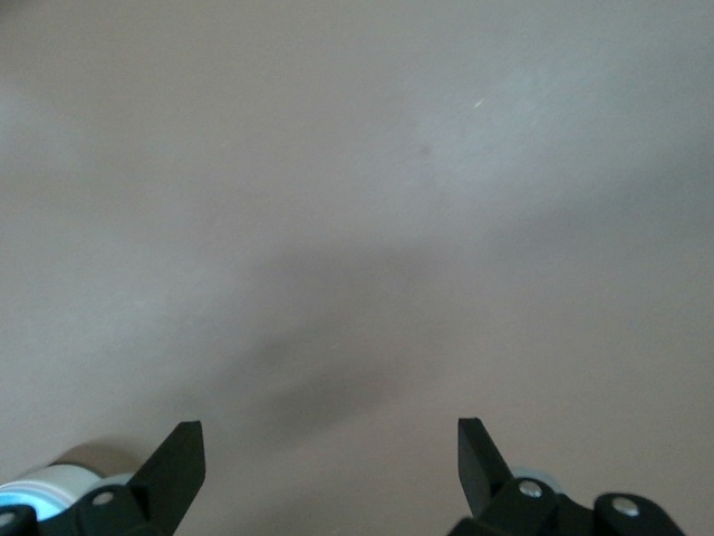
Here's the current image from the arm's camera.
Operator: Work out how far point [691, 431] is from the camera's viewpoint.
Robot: 13.8 in
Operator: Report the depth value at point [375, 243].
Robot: 13.9 in
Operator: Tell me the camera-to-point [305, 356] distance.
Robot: 14.7 in
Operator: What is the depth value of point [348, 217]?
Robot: 13.9 in
